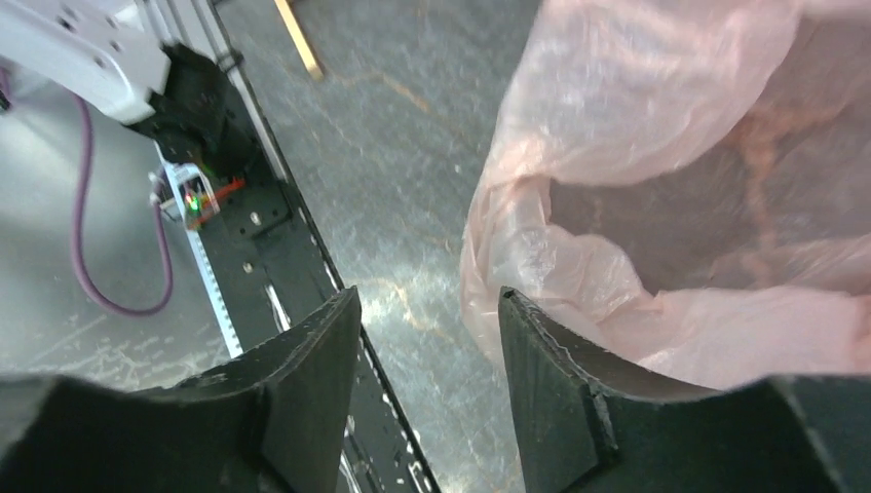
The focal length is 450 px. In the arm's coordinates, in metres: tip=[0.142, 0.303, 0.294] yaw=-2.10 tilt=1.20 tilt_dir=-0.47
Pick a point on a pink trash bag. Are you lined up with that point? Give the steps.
Pink trash bag: at (657, 84)
Going straight down, the gripper lands at: (473, 356)
Offset right in the picture ≈ 0.087 m
Offset up in the picture ≈ 0.080 m
Picture right, in the arm's axes = (cos(yaw), sin(yaw)) = (cos(-2.10), sin(-2.10)) = (-0.505, -0.863)
Picture up, in the arm's axes = (-sin(yaw), cos(yaw)) = (0.863, -0.505)
Move = offset right · picture right + offset up · picture up = 0.087 · (-0.505, -0.863) + 0.080 · (0.863, -0.505) = (0.025, -0.115) m
Target = tip + move = (0.142, 0.303) + (0.025, -0.115) = (0.167, 0.188) m
Distance to move = √(0.025² + (-0.115)²) = 0.118 m
Lined up (within 0.02 m)? 0.118 ≥ 0.02, so no
